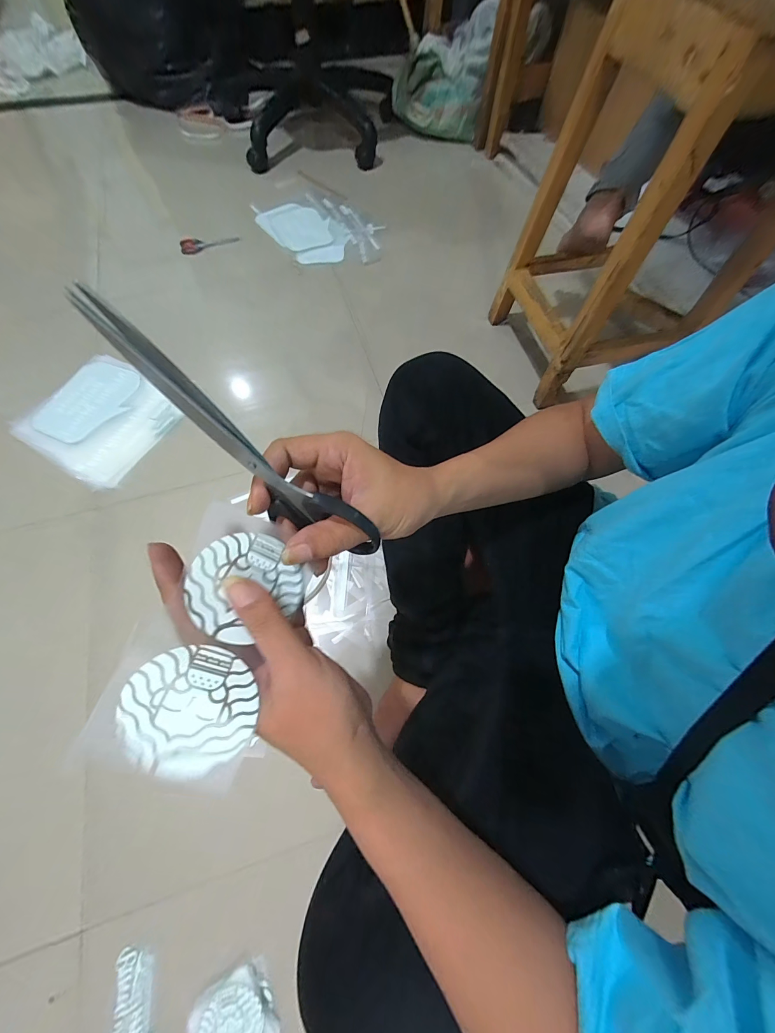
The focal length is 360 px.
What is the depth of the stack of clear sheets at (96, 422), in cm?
74.2
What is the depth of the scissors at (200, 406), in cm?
21.0
